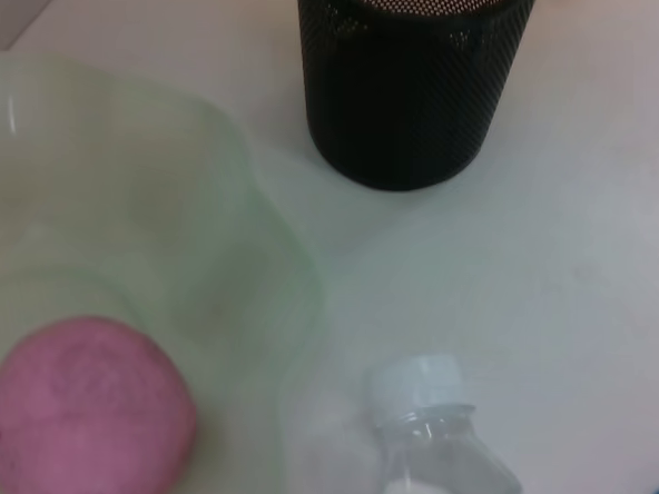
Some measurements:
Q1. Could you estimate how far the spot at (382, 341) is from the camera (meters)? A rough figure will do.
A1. 0.26

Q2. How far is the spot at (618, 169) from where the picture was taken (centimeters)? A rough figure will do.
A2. 29

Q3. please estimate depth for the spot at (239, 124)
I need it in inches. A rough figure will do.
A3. 12

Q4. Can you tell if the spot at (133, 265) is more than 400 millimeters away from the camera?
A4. No

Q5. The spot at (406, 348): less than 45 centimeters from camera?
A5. Yes

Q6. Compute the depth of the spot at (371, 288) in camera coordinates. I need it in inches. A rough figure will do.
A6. 11

